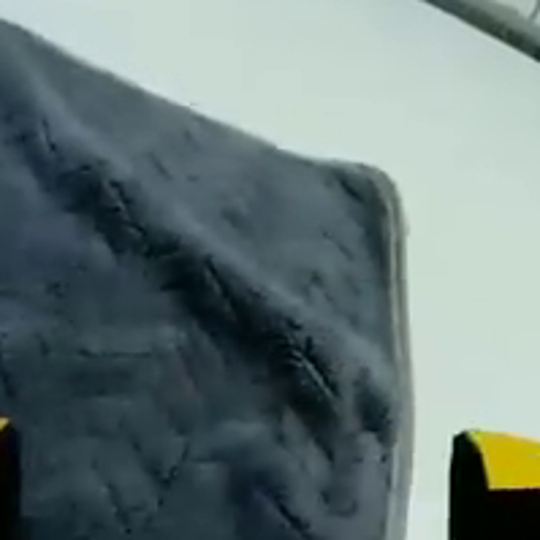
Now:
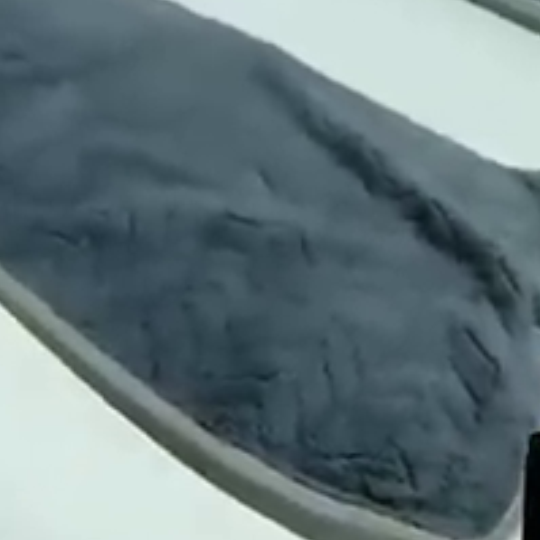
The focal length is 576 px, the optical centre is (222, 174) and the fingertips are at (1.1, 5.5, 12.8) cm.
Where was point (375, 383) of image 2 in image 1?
out of view
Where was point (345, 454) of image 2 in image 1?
out of view
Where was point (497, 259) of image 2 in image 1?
[301, 343]
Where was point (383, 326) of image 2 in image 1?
[126, 501]
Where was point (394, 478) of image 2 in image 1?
out of view
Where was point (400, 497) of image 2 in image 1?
out of view
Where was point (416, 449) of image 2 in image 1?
out of view
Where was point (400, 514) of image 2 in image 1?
out of view
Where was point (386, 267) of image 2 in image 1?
[132, 389]
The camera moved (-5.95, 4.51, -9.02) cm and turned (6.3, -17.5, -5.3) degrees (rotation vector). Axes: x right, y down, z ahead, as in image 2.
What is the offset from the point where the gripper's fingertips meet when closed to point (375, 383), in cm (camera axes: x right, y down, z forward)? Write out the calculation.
Same point in image 1: out of view, so can't triangulate
Depth by eye ≈ 19.7 cm
Right of the camera ≈ 5.6 cm
Down from the camera ≈ 7.7 cm
Offset = (right, down, depth) - fingertips = (5.6, 7.7, 19.7) - (1.1, 5.5, 12.8) = (4.5, 2.2, 6.9) cm
Is that point where the fingertips would close? no
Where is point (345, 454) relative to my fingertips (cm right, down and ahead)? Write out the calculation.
Same point in image 1: out of view, so can't triangulate
Depth by eye ≈ 16.8 cm
Right of the camera ≈ 4.0 cm
Down from the camera ≈ 9.1 cm
Offset = (right, down, depth) - fingertips = (4.0, 9.1, 16.8) - (1.1, 5.5, 12.8) = (2.9, 3.6, 4.0) cm
Is that point where the fingertips would close? no
